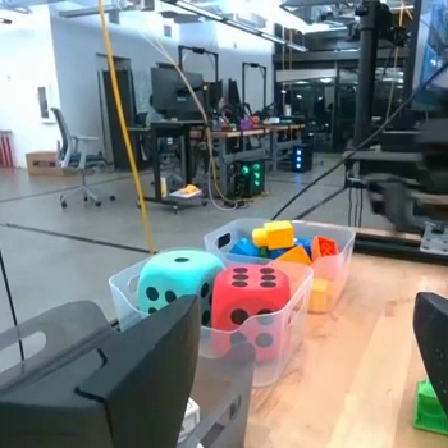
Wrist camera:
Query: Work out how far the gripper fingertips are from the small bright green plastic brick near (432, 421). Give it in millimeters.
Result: 306
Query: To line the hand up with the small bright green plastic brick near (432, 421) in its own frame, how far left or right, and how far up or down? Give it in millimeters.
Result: right: 130 / down: 212
